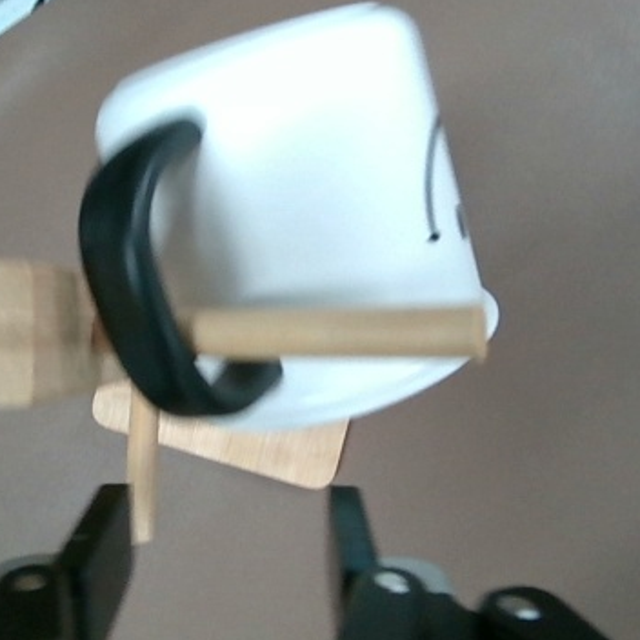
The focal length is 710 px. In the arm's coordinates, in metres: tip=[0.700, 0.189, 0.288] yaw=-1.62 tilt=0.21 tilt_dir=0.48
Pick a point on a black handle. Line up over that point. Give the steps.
Black handle: at (133, 310)
Spot straight below the gripper: (307, 420)
Offset right in the image: about -0.010 m
Offset up in the image: about 0.053 m
Image right, in the arm's axes = (cos(yaw), sin(yaw)) = (cos(-1.62), sin(-1.62)) = (-0.049, -0.999)
Image up, in the arm's axes = (-sin(yaw), cos(yaw)) = (0.999, -0.049)
Move = offset right * image right + offset up * image up = -0.010 * (-0.049, -0.999) + 0.053 * (0.999, -0.049) = (0.053, 0.007) m
New position = tip + move = (0.700, 0.189) + (0.053, 0.007) = (0.753, 0.196) m
Length of the move = sqrt(0.053^2 + 0.007^2) = 0.053 m
Lined up before the move (within 0.02 m)? 0.053 >= 0.02, so no
